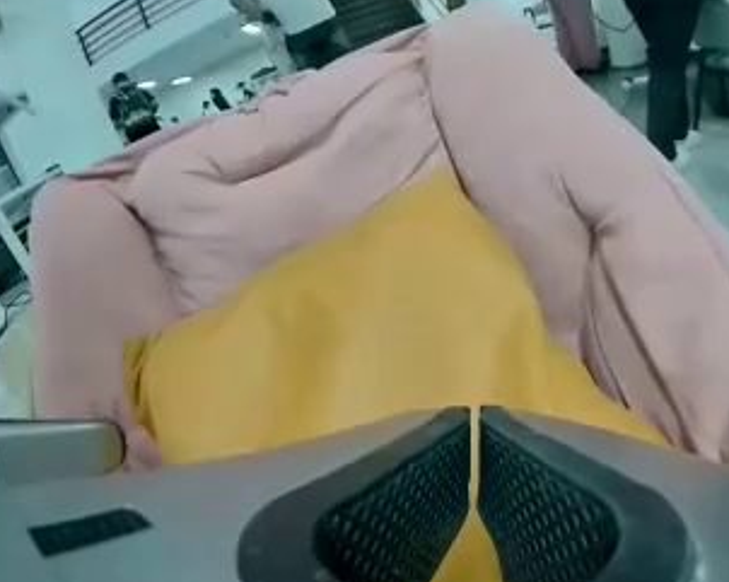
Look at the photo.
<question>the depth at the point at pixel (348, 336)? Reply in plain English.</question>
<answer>About 261 mm from the camera.</answer>
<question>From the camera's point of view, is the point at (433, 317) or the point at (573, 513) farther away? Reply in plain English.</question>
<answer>Looks like the point at (433, 317).</answer>
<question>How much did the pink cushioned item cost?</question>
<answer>I can't tell its price from the photo.</answer>
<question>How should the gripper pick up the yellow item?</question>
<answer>Pinch a raised fold or corner of it gently between the jaws, then lift slowly so it doesn't slip or snag.</answer>
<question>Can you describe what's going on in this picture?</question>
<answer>A gripper with dark textured pads is facing something smooth and yellow that rests on a puffy pink fabric item, perhaps a soft chair. Behind it is a bright indoor space with pale walls, a dark railing and several people. The view is tilted.</answer>
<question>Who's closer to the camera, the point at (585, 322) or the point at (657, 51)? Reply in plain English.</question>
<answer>The point at (585, 322) sits closer.</answer>
